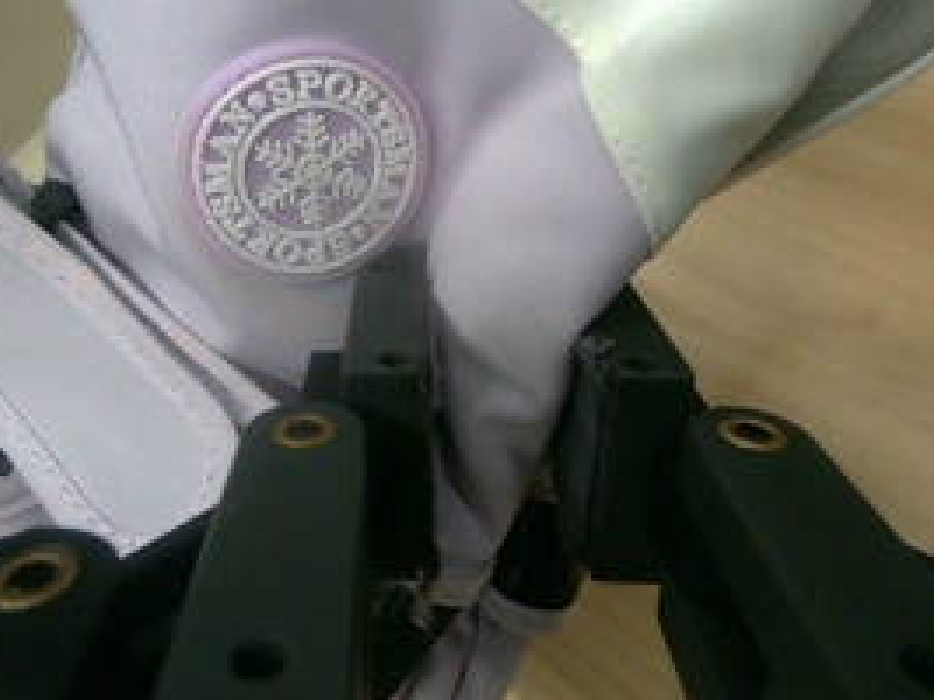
What gripper opening do I need for the round embroidered snowflake badge at x=309, y=141 in cm?
2.6 cm
